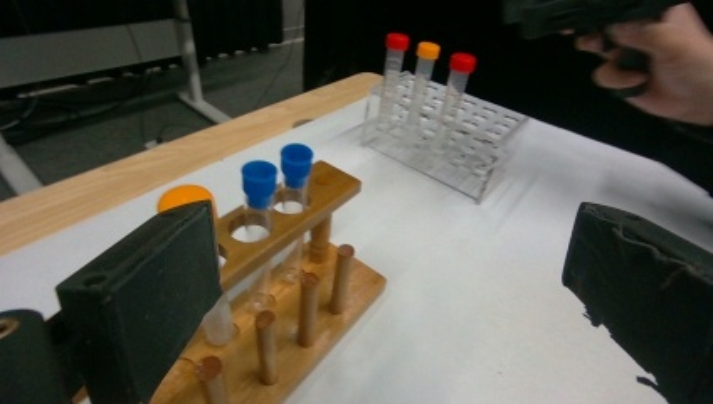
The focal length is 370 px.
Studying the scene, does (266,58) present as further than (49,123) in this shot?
Yes

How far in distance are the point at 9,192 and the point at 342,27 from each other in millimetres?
1276

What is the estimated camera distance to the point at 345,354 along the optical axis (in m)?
0.232

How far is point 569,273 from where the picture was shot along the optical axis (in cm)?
8.5

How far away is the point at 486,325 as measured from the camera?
0.260m

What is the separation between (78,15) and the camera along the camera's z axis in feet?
5.157

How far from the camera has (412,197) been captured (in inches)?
14.47

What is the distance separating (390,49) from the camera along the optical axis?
36.4 centimetres

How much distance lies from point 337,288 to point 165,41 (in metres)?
1.719

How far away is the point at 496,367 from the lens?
236 mm

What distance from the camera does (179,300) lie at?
7.2cm

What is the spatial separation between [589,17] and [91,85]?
216.8cm

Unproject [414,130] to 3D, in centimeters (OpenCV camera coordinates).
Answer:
(6.1, -7.6, 38.4)

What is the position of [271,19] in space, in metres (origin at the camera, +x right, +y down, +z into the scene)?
(-0.564, -1.215, 2.410)

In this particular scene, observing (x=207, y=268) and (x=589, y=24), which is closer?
(x=207, y=268)

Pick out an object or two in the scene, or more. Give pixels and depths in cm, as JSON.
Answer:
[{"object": "blue caps", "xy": [295, 160], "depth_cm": 18.3}]

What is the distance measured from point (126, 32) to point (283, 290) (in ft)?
5.334

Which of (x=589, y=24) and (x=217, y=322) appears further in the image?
(x=589, y=24)
